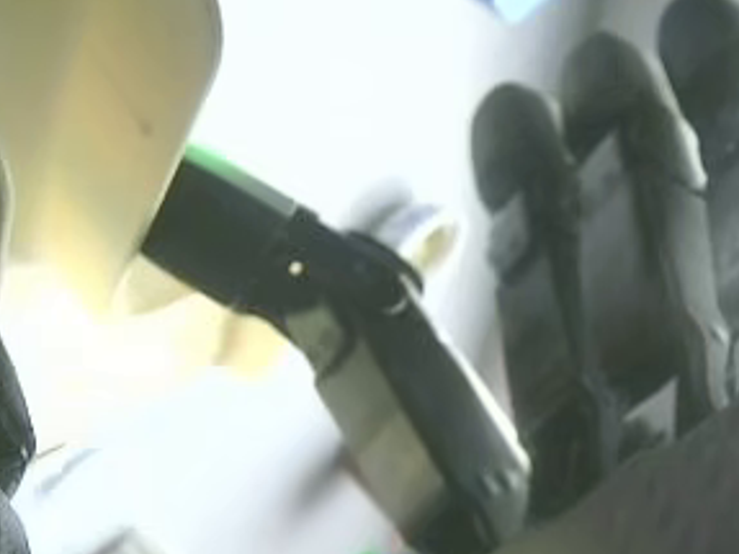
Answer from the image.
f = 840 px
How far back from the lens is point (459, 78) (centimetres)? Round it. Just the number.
31
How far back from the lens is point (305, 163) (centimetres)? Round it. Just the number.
27
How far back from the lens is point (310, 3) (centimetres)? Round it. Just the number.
24
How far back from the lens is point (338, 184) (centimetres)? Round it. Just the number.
29
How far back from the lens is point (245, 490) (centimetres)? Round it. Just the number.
38
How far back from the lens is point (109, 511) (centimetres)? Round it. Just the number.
30
